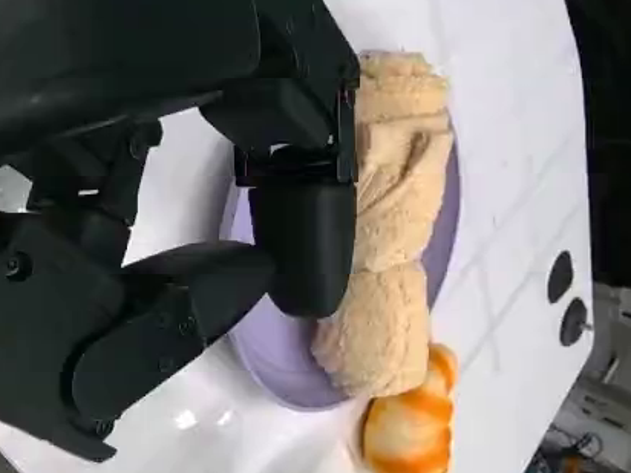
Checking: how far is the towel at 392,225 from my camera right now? 299 millimeters
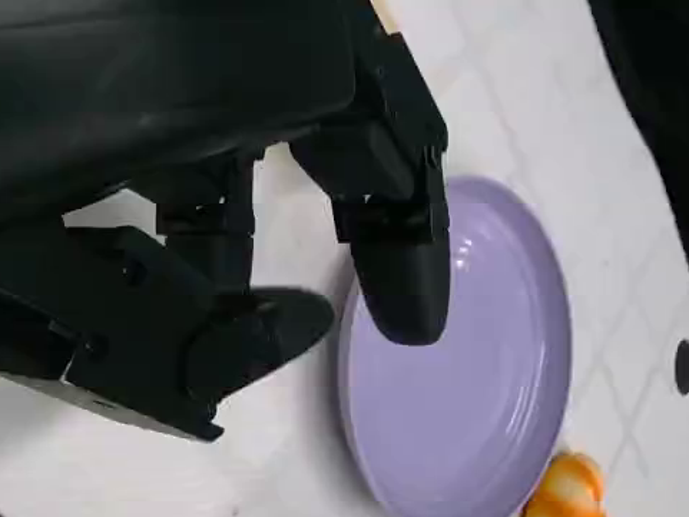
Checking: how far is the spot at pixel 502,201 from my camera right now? 348 millimeters
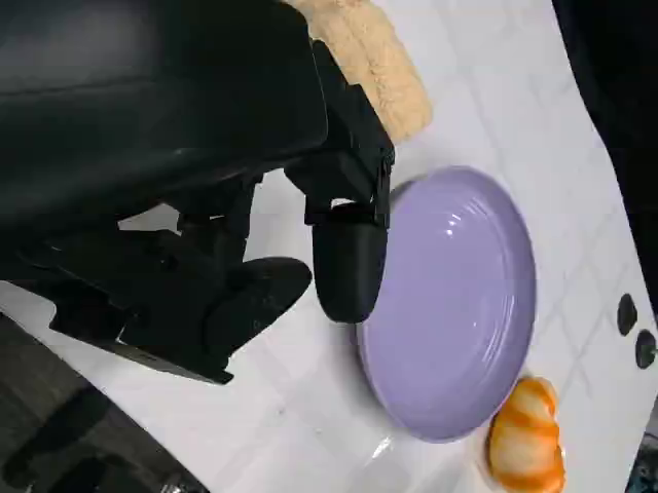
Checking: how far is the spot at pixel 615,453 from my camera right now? 536 millimeters
